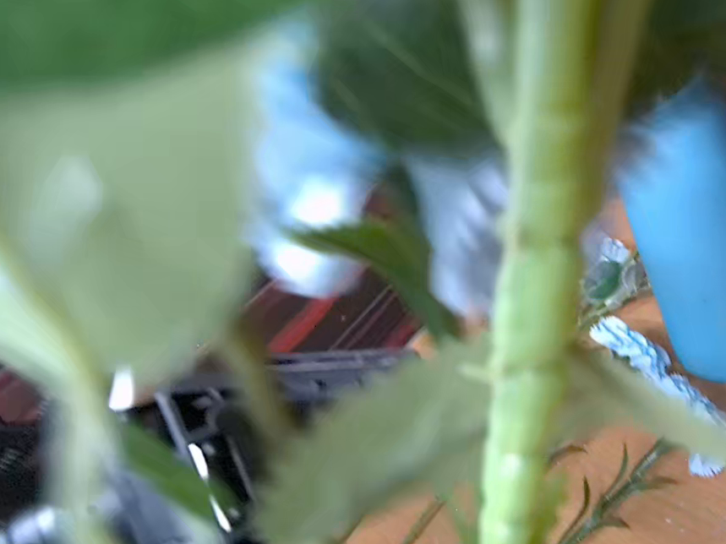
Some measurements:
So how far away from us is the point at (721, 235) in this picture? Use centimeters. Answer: About 33.0 centimeters.
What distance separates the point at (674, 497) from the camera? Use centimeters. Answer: About 35.4 centimeters.
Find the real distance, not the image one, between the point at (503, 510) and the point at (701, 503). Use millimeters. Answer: About 357 millimeters.
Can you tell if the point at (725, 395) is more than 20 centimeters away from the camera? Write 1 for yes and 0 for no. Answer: 1
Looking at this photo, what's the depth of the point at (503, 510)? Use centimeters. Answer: About 7.2 centimeters.
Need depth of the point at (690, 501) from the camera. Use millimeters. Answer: About 344 millimeters.
